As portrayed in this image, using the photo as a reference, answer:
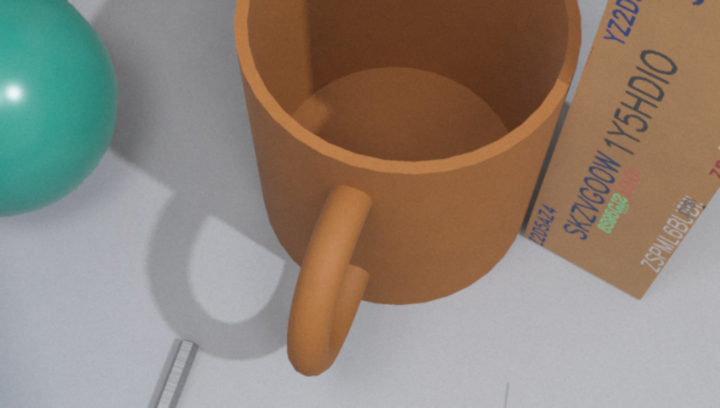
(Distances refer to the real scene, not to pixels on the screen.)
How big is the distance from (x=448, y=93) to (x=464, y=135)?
15mm

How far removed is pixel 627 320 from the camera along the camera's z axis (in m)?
0.307

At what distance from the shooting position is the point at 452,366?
0.989ft

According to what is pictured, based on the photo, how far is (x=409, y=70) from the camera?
13.29 inches

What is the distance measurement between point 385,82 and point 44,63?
0.354 feet

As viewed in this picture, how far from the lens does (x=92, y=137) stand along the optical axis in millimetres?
289

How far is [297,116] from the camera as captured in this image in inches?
13.01

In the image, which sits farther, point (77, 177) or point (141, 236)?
point (141, 236)

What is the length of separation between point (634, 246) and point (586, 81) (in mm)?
66

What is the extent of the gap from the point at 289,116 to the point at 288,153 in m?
0.012

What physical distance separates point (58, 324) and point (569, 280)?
14.7 cm

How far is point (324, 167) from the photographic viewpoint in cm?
24.0

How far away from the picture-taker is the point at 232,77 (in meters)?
0.341

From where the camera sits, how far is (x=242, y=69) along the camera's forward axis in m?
0.244

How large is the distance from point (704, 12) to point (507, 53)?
10.6cm

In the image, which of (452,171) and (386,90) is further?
(386,90)

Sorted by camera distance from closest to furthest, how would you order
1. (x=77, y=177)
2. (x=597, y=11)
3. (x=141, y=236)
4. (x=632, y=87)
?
1. (x=632, y=87)
2. (x=77, y=177)
3. (x=141, y=236)
4. (x=597, y=11)

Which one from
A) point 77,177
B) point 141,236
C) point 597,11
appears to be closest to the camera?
point 77,177

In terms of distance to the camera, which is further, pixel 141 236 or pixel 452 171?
pixel 141 236

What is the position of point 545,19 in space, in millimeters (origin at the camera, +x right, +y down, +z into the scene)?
(47, -46, 270)

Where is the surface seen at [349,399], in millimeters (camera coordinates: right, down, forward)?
(-3, 54, 297)

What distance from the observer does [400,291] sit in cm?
29.9

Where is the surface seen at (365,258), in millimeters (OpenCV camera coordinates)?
(1, 14, 280)
